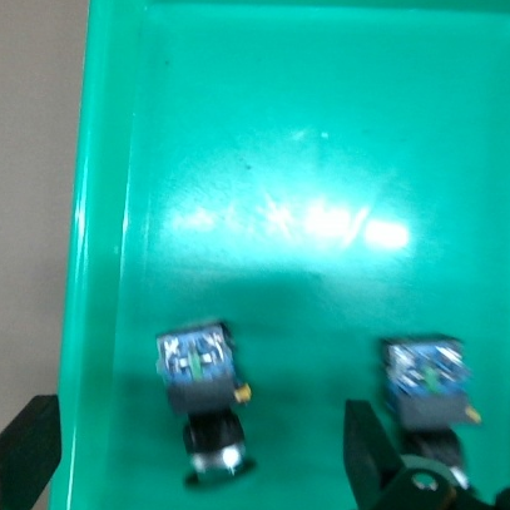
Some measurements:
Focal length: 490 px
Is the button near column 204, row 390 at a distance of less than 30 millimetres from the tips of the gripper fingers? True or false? False.
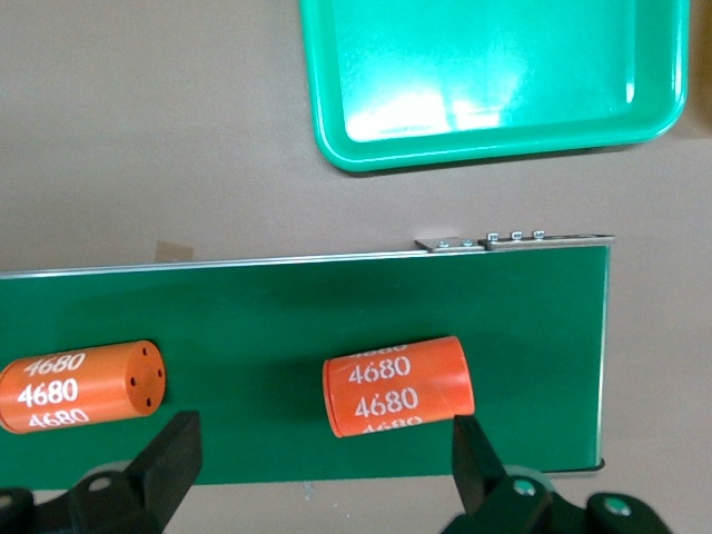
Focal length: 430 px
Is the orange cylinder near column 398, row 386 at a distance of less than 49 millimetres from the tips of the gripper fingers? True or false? False.
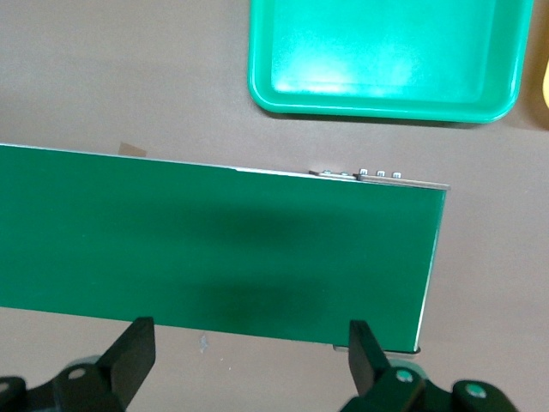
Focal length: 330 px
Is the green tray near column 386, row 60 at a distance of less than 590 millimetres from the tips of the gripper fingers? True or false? True.
